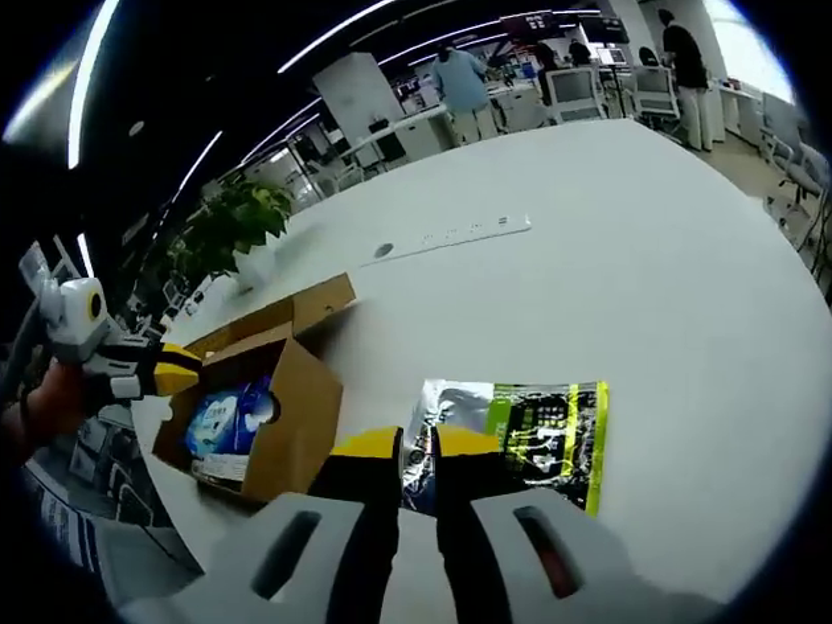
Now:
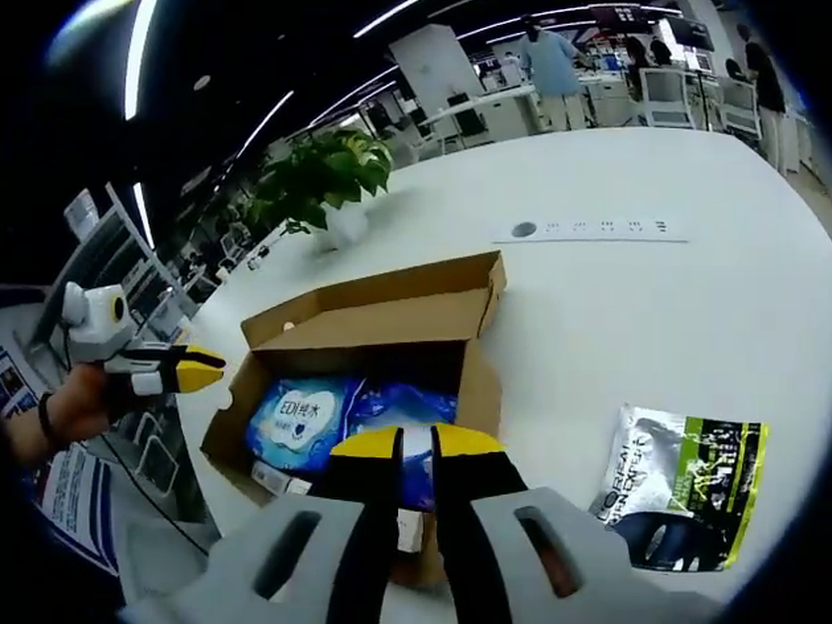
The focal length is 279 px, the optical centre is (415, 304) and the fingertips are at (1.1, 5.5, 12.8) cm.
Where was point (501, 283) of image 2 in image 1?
[347, 297]
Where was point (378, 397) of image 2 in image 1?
[258, 392]
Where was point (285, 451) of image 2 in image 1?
[209, 445]
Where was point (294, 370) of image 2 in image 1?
[212, 387]
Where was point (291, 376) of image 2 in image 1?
[211, 391]
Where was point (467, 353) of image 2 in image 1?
[284, 350]
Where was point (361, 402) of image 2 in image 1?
[249, 398]
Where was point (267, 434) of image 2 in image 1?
[199, 436]
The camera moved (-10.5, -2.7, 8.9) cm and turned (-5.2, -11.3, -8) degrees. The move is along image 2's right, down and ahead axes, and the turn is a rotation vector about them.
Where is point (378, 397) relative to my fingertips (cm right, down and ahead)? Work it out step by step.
Match in image 1: (258, 392)
Lens distortion: too large to triangulate
Estimated depth ≈ 21.9 cm
Right of the camera ≈ -3.0 cm
Down from the camera ≈ 7.6 cm
Offset = (right, down, depth) - fingertips = (-3.0, 7.6, 21.9) - (1.1, 5.5, 12.8) = (-4.1, 2.1, 9.1) cm
Would closing now pinch that exact spot? no
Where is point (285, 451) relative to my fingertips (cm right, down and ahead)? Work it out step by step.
Match in image 1: (209, 445)
Lens distortion: too large to triangulate
Estimated depth ≈ 23.4 cm
Right of the camera ≈ -13.3 cm
Down from the camera ≈ 15.0 cm
Offset = (right, down, depth) - fingertips = (-13.3, 15.0, 23.4) - (1.1, 5.5, 12.8) = (-14.4, 9.5, 10.6) cm
Would closing now pinch that exact spot? no
